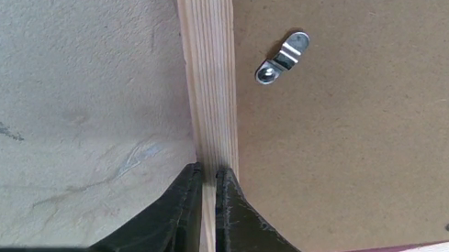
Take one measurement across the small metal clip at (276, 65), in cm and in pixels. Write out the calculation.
True span ≈ 2.3 cm
Edge pixels: (259, 83), (307, 35)
Span in the image = sqrt((307 - 259)^2 + (83 - 35)^2) = 68 px
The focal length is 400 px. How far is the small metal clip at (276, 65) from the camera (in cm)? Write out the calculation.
Depth = focal length * true span / span in the image = 400 * 2.3 / 68 = 13.5 cm
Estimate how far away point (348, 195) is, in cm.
18.4
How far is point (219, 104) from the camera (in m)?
0.13
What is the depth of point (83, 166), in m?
0.16
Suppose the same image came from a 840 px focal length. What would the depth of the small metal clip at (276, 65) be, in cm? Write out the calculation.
Depth = focal length * true span / span in the image = 840 * 2.3 / 68 = 28.4 cm
